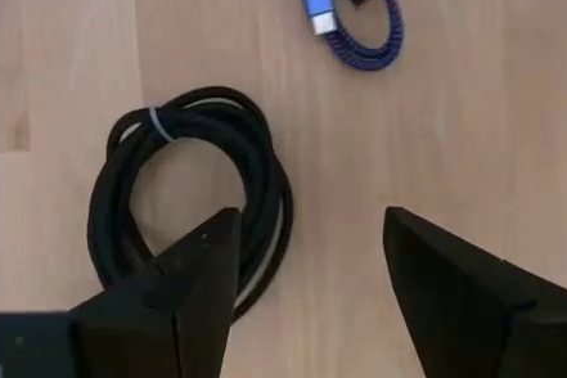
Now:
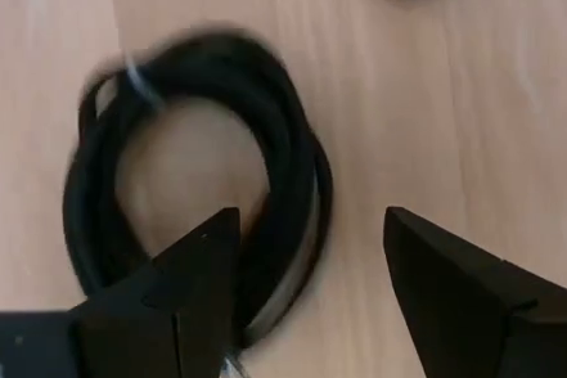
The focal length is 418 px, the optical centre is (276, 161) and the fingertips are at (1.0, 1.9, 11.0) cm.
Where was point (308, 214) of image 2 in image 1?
[274, 228]
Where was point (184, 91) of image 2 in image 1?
[187, 135]
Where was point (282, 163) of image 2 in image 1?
[256, 191]
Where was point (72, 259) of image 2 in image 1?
[94, 255]
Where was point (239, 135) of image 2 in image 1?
[226, 168]
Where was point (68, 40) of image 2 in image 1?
[102, 87]
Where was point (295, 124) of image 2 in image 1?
[267, 162]
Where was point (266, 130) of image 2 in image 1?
[246, 166]
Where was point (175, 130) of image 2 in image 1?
[178, 163]
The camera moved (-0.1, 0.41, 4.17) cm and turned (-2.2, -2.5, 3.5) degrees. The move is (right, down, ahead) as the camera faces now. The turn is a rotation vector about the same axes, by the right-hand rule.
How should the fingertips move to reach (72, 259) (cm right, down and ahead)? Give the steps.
In image 1: (94, 255)
Lens distortion: small
Without the rotation = (94, 255) rotated by (2.2, 2.5, -3.5) degrees = (122, 247)
Disparity in x = 122 − 72 = 50 px
Pixels from centre = 122 − 276 = -154 px
Depth = (focal length × move right − pixels from centre × move ahead) / disparity = (418 × (-0.1) − (-154) × 4.17) / 50 = (-41.8 − (-642.18)) / 50 = 600.38 / 50 = 12.0 cm
Right of the camera = (x − centre x) × depth / focal length = (72 − 276) × 12.0 / 418 = -5.9 cm
Down from the camera = (y − centre y) × depth / focal length = (259 − 161) × 12.0 / 418 = 2.8 cm
Offset = (right, down, depth) − fingertips = (-5.9, 2.8, 12.0) − (1.0, 1.9, 11.0) = (-6.9, 0.9, 1.0) cm
Would the fingertips close on that exact spot? no
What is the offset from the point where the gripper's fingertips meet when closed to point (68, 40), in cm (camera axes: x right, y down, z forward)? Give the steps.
In image 1: (102, 87)
Lens distortion: small
Without the rotation = (102, 87) rotated by (2.2, 2.5, -3.5) degrees = (117, 82)
Disparity in x = 117 − 68 = 49 px
Pixels from centre = 117 − 276 = -159 px
Depth = (focal length × move right − pixels from centre × move ahead) / disparity = (418 × (-0.1) − (-159) × 4.17) / 49 = (-41.8 − (-663.03)) / 49 = 621.23 / 49 = 12.7 cm
Right of the camera = (x − centre x) × depth / focal length = (68 − 276) × 12.7 / 418 = -6.3 cm
Down from the camera = (y − centre y) × depth / focal length = (40 − 161) × 12.7 / 418 = -3.7 cm
Offset = (right, down, depth) − fingertips = (-6.3, -3.7, 12.7) − (1.0, 1.9, 11.0) = (-7.3, -5.6, 1.7) cm
Would the fingertips close on that exact spot? no
